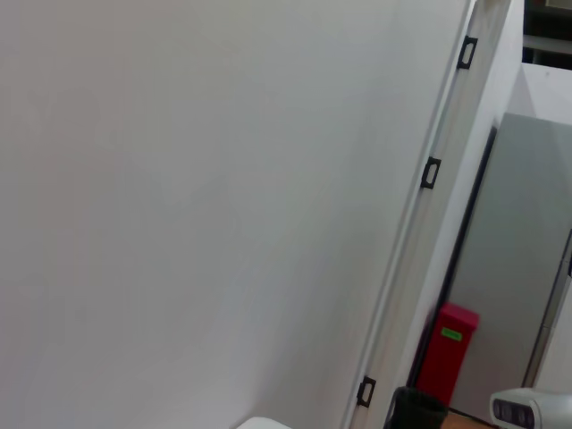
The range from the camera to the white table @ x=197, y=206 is 19 inches.
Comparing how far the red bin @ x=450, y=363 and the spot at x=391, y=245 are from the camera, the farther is the red bin @ x=450, y=363.
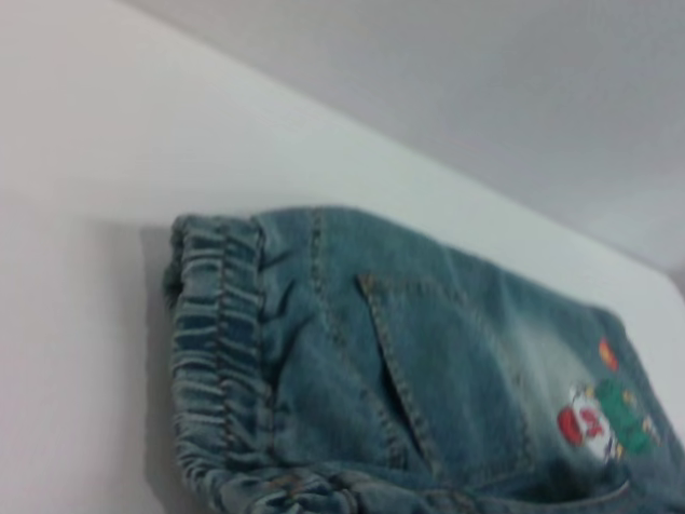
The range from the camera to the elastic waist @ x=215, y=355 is 11 inches.
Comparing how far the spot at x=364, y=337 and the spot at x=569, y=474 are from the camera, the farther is the spot at x=569, y=474.
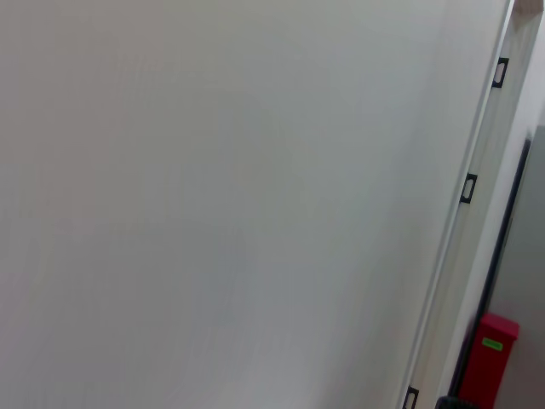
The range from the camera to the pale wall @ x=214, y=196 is 17 inches.
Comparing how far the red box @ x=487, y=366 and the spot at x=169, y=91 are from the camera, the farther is the red box @ x=487, y=366.
